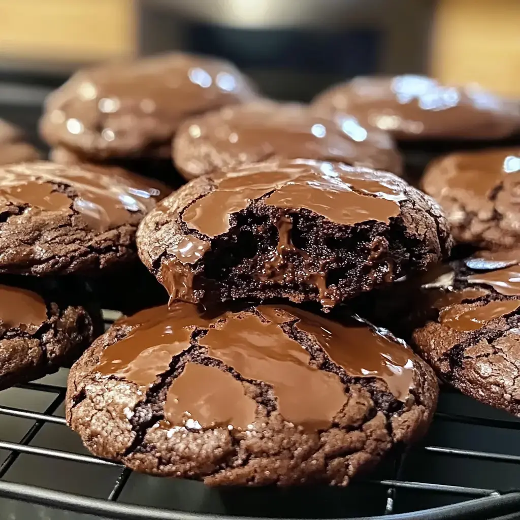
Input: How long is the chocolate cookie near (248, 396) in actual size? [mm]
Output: close to 94mm
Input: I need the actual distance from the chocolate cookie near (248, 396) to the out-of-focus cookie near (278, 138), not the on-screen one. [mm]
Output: Just about 98mm.
